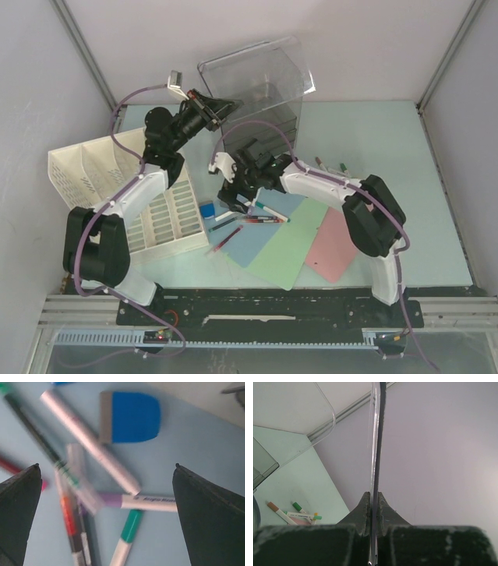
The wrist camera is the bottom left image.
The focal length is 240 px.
Is the arm lined up on the blue sheet near 202,454, give or take 50 millimeters? (yes/no)
Answer: no
Is the arm lined up on the purple-capped marker near 143,501, give or take 30 millimeters? (yes/no)
Answer: no
How far forward along the gripper's pointing direction does the purple-capped marker near 143,501 sit relative to the gripper's fingertips?
Answer: 13 millimeters
What's the camera depth reading for the blue sheet near 202,454?
Answer: 221 millimeters
Sideways move to line up with the green-capped marker near 126,530, please.
Answer: right: 18 millimeters
